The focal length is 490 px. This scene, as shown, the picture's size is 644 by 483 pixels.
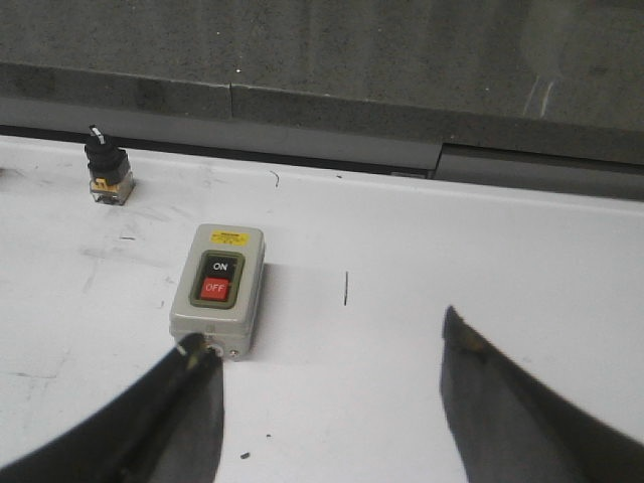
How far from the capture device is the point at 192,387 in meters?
0.095

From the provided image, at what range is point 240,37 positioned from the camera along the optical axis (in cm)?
55.8

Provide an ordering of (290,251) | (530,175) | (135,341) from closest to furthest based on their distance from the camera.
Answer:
(135,341), (290,251), (530,175)

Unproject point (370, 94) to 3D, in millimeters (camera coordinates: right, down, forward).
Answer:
(51, -135, 494)

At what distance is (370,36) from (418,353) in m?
0.379

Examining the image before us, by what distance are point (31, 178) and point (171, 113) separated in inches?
6.08

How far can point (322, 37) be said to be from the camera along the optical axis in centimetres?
57.6

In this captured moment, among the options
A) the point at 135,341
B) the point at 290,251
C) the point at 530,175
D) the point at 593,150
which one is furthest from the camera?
the point at 530,175

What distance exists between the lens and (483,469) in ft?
0.299

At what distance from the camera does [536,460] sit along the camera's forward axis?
0.068m

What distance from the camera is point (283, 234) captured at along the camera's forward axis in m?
0.480

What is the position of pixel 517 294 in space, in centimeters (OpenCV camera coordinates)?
(18.0, 5.8, 45.2)

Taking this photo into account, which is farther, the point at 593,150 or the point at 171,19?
the point at 171,19

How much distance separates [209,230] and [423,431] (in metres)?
0.223

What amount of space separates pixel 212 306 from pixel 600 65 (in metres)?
0.524

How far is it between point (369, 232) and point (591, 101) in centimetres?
27.0

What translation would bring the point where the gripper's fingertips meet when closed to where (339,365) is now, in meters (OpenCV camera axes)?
(0.013, 0.074, 0.269)

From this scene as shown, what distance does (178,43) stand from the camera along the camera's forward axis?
0.534 metres

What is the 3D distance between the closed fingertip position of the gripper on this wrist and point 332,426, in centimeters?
26.0

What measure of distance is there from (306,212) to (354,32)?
24.1 centimetres

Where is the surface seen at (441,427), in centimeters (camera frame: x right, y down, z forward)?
(8.8, 14.2, 35.9)

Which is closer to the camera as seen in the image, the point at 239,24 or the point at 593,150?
the point at 593,150

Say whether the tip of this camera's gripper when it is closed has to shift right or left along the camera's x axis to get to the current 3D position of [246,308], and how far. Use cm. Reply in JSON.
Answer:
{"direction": "left", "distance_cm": 5.6}

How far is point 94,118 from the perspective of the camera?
1.766 feet

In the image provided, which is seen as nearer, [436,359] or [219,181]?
[436,359]

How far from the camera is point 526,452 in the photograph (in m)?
0.072

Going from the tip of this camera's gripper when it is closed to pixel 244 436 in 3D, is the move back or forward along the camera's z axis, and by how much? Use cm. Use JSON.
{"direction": "forward", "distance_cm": 22.6}
